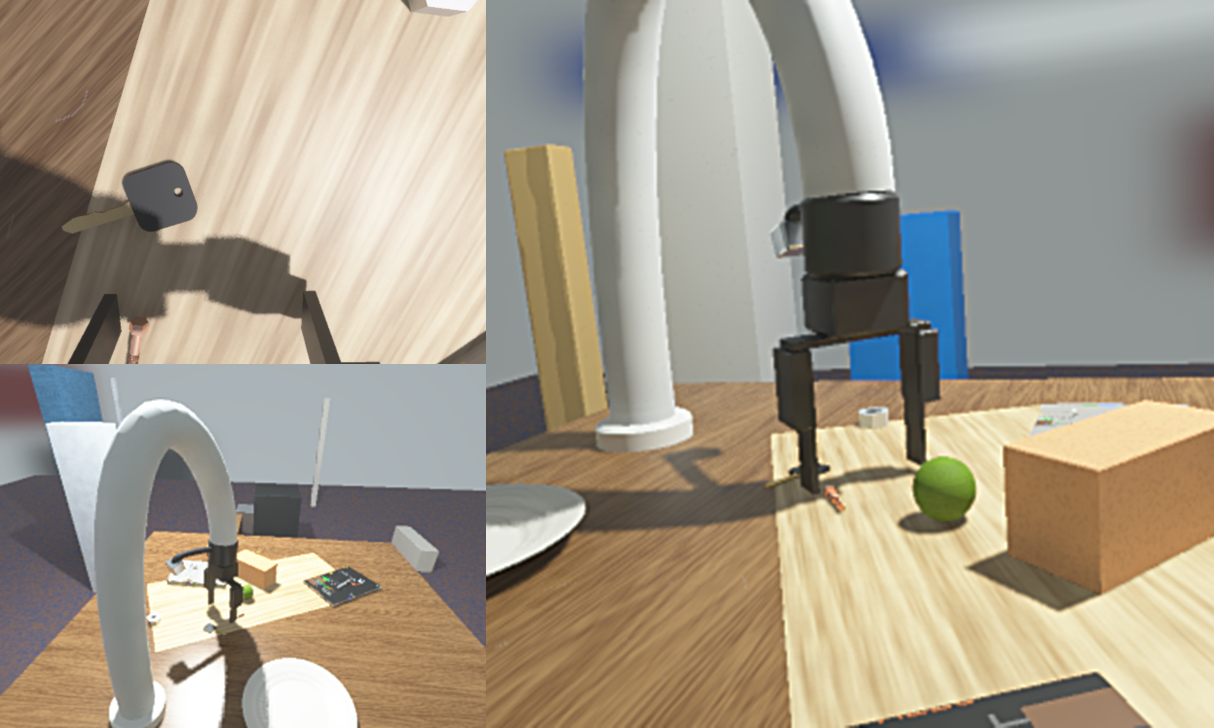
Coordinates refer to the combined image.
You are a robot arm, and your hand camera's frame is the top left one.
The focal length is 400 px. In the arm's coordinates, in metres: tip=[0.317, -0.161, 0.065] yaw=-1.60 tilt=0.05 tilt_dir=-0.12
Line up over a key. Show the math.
Key: at (148, 201)
Where the gripper would land: (212, 303)
Gap right in the picture: about -0.026 m
Gap up in the picture: about 0.051 m
Picture right, in the arm's axes = (cos(yaw), sin(yaw)) = (cos(-1.60), sin(-1.60)) = (-0.029, -1.000)
Picture up, in the arm's axes = (-sin(yaw), cos(yaw)) = (1.000, -0.029)
Move = gap right * picture right + gap up * picture up = -0.026 * (-0.029, -1.000) + 0.051 * (1.000, -0.029) = (0.052, 0.025) m
Goal = tip + move = (0.317, -0.161) + (0.052, 0.025) = (0.369, -0.136) m
Length of the move = sqrt(0.052^2 + 0.025^2) = 0.058 m
Lined up to begin with (within 0.02 m)? 0.058 >= 0.02, so no
